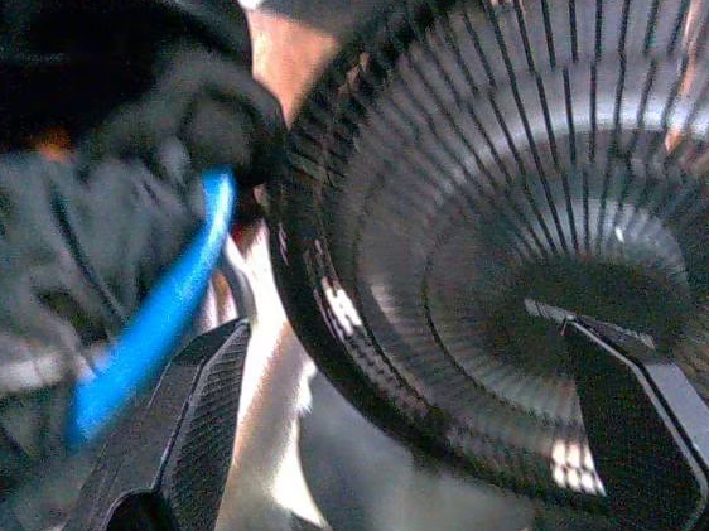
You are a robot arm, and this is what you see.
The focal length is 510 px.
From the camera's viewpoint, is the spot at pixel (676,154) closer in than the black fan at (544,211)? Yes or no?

yes

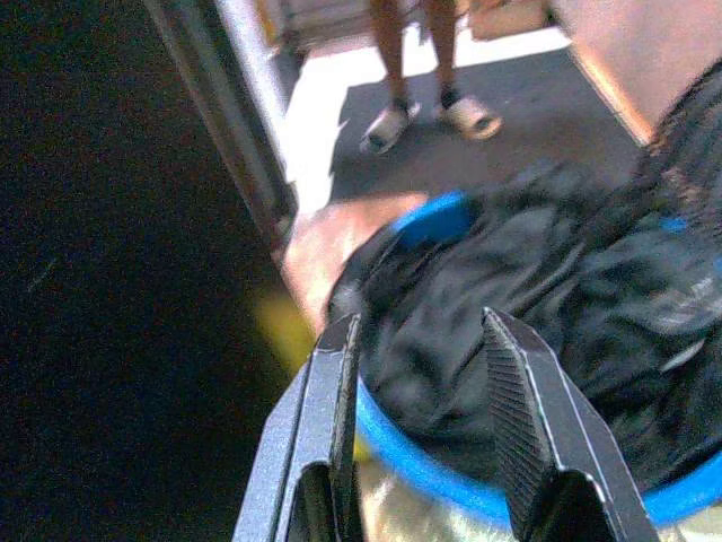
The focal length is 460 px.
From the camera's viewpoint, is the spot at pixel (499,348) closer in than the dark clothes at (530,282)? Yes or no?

yes

